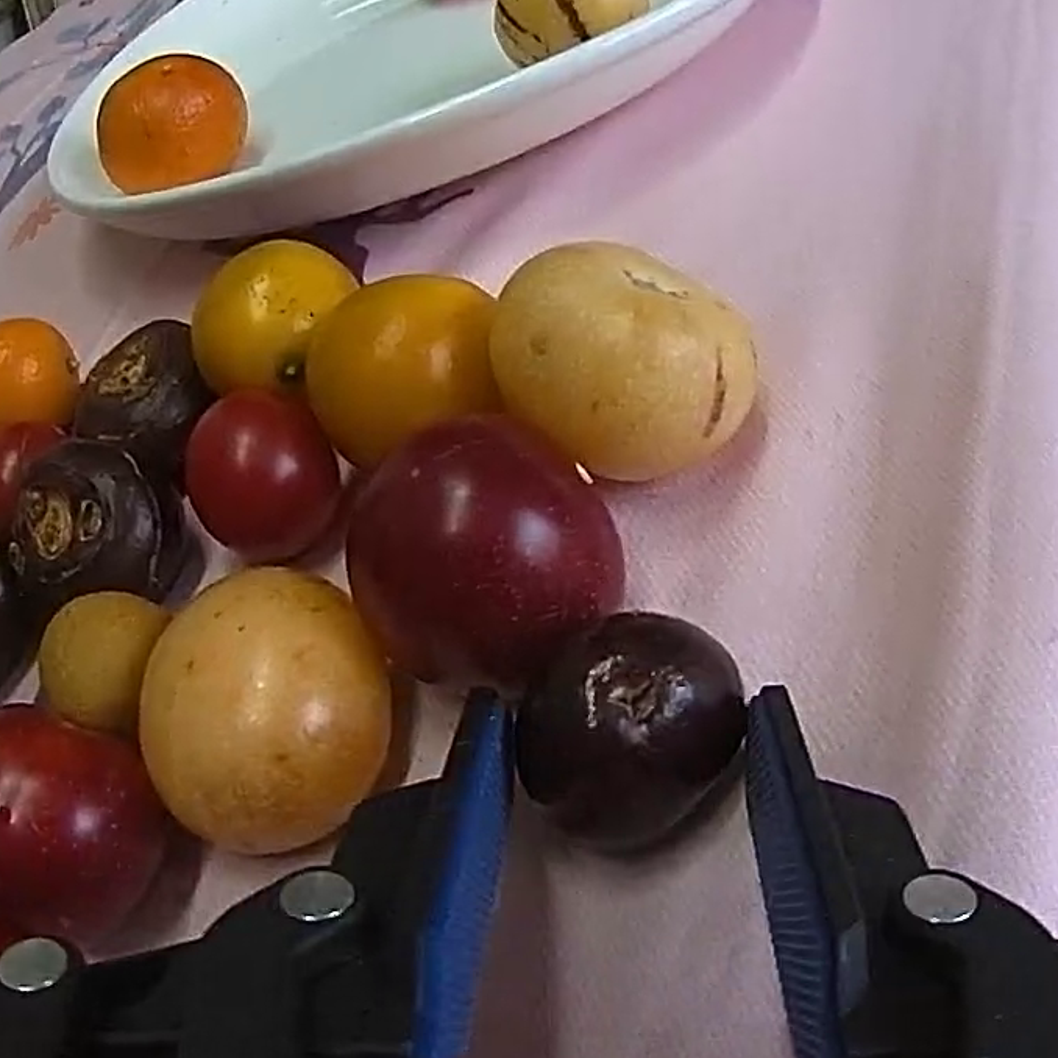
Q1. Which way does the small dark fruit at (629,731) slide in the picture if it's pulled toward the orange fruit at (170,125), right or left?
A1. Left

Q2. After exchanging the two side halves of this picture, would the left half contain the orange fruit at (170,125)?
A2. No

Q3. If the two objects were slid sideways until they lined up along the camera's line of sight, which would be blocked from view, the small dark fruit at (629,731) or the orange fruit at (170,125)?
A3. The orange fruit

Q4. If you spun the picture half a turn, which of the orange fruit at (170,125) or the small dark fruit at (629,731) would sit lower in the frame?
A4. The orange fruit

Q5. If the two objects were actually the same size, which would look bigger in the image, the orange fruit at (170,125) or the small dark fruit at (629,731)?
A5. The small dark fruit

